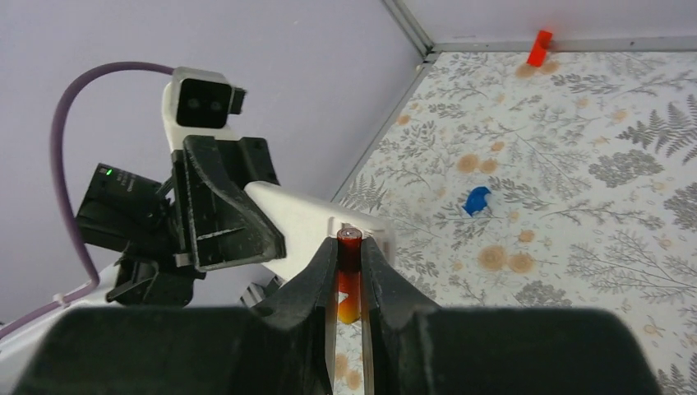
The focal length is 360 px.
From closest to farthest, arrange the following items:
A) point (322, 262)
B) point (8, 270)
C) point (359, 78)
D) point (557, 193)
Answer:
1. point (322, 262)
2. point (557, 193)
3. point (8, 270)
4. point (359, 78)

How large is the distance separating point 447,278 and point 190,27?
607 mm

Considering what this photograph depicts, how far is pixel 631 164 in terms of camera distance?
0.44 metres

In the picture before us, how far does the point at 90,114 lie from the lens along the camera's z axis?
587mm

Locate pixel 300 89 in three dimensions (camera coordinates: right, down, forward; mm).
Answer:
(-111, -243, 768)

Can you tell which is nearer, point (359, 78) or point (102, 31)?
point (102, 31)

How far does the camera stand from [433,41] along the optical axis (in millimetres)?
868

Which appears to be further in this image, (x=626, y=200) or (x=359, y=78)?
(x=359, y=78)

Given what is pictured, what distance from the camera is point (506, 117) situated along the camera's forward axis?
1.987 feet

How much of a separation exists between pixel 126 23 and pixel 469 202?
2.031 feet

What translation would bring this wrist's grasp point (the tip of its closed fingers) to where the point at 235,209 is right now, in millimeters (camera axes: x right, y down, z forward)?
(-76, -13, 86)

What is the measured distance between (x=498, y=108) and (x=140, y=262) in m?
0.59

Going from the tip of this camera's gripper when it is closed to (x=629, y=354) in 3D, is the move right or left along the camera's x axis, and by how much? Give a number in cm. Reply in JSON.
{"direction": "right", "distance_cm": 2.5}

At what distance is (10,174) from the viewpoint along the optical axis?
56.1 cm

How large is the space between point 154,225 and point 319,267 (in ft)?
0.86

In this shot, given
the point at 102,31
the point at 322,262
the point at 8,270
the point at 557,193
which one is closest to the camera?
the point at 322,262

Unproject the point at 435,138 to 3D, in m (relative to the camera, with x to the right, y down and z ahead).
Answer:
(0.163, -0.123, 0.694)

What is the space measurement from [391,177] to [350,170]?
0.19 metres

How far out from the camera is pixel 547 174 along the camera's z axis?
509 millimetres

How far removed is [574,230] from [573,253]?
33 mm

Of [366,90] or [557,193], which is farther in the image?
[366,90]

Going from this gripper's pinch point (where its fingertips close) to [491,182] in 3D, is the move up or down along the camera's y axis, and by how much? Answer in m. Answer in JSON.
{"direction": "up", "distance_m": 0.049}

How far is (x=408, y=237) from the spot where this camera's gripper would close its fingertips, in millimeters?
482

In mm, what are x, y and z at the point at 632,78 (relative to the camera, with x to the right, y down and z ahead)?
(396, -174, 496)

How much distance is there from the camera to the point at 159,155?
66.5 cm

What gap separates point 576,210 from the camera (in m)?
0.46

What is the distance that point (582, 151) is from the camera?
0.49 meters
